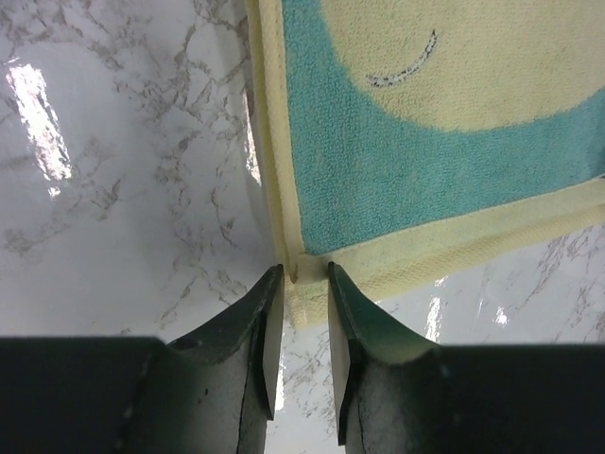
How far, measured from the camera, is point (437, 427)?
3.5 cm

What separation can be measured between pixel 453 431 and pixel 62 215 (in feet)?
0.400

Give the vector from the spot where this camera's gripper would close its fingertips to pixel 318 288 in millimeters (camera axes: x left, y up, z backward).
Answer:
(-6, -7, -7)

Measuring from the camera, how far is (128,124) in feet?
0.362

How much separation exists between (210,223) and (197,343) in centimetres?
6.7

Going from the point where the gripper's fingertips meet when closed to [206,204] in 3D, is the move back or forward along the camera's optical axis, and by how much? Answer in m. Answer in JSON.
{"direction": "back", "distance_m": 0.019}

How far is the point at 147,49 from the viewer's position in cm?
10.5

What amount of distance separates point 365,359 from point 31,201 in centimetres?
10.7

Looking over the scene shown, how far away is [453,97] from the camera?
0.487 feet

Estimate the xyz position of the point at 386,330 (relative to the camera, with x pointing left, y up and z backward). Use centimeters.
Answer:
(-1.8, -2.3, -8.3)

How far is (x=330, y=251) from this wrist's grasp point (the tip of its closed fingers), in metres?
0.014

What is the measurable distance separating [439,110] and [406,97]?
0.017 m

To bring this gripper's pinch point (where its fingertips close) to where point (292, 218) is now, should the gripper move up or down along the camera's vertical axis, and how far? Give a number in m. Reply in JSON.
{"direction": "up", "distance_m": 0.022}

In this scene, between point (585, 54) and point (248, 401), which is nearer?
point (248, 401)

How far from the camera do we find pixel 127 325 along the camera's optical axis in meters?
0.137

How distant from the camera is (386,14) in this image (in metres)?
0.123

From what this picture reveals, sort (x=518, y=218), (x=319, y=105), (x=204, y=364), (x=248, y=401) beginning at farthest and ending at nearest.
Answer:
(x=518, y=218) > (x=319, y=105) > (x=248, y=401) > (x=204, y=364)

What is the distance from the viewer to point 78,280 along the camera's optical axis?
0.404 ft

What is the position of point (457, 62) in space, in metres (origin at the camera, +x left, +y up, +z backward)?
(-0.058, 0.064, -0.143)

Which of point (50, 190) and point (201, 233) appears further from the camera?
point (201, 233)

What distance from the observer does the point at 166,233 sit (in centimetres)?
12.9

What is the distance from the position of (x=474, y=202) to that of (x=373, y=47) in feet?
0.295

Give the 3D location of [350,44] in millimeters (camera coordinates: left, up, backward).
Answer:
(-14, 61, -122)

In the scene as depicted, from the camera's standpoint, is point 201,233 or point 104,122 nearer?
point 104,122

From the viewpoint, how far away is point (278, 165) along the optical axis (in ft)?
0.423

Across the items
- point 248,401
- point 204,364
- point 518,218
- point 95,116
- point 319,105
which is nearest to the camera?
point 204,364

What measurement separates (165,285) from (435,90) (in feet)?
0.416
